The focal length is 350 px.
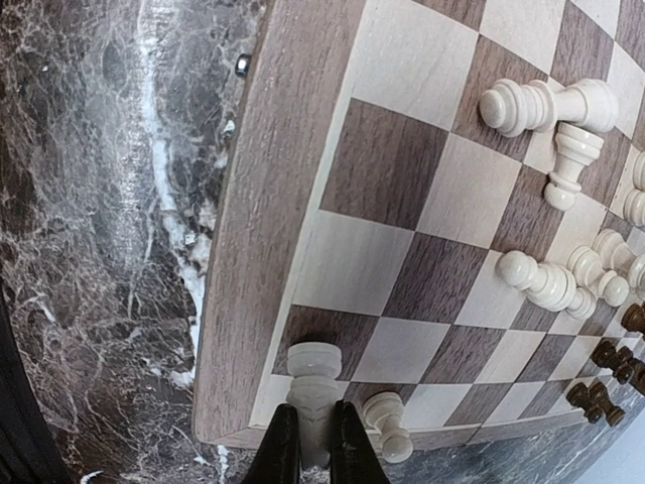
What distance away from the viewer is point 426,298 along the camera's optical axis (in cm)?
10.9

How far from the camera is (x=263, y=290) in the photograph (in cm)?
10.0

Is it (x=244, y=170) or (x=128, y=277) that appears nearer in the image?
(x=244, y=170)

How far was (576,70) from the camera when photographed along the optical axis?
0.269 ft

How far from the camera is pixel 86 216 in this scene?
0.106 metres

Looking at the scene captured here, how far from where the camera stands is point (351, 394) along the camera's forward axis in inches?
4.87

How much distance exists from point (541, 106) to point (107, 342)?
18.0 cm

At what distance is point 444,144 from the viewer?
89mm

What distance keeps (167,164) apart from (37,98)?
5.7 centimetres

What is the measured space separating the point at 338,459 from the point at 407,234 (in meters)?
0.064

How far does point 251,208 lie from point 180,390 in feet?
0.351

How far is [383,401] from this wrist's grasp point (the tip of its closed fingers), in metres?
0.042

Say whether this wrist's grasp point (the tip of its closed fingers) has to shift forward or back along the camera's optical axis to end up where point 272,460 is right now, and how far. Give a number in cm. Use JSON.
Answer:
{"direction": "back", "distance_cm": 2.9}

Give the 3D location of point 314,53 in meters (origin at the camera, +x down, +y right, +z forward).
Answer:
(-0.046, 0.000, 0.075)

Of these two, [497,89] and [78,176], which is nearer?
[497,89]

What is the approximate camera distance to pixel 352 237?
0.317 ft

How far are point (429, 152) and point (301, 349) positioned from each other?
0.223 ft

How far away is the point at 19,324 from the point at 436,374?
18.9 centimetres

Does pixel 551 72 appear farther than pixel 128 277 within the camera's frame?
No

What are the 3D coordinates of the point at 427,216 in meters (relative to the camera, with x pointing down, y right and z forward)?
(-0.008, 0.034, 0.097)

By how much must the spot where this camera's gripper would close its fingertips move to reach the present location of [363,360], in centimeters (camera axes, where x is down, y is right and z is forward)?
(-1.0, 1.7, 2.3)

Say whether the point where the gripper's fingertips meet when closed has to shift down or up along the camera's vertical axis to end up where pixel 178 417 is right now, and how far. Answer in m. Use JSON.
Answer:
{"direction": "down", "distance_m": 0.038}

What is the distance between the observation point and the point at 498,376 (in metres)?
0.135

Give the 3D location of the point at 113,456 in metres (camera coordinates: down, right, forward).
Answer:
(0.135, -0.127, 0.165)

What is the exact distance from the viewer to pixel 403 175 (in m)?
0.091
